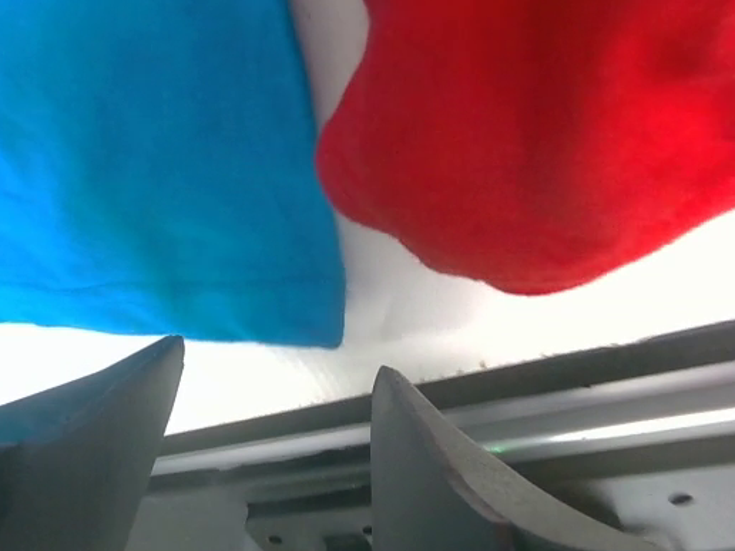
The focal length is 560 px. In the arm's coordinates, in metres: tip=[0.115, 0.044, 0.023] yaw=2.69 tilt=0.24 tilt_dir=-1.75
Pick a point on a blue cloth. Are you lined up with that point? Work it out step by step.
Blue cloth: pixel (74, 133)
Where the gripper would land: (288, 327)
Offset right in the picture ≈ -0.051 m
Offset up in the picture ≈ 0.057 m
Picture right, in the arm's axes = (cos(yaw), sin(yaw)) = (cos(2.69), sin(2.69)) = (-0.900, 0.436)
Picture up, in the arm's axes = (-sin(yaw), cos(yaw)) = (-0.436, -0.900)
Move = offset right × picture right + offset up × picture up = -0.051 × (-0.900, 0.436) + 0.057 × (-0.436, -0.900) = (0.021, -0.074) m
New position = tip + move = (0.115, 0.044) + (0.021, -0.074) = (0.136, -0.030) m
Distance to move = √(0.021² + (-0.074)²) = 0.077 m
Lined up (within 0.02 m)? 0.077 ≥ 0.02, so no
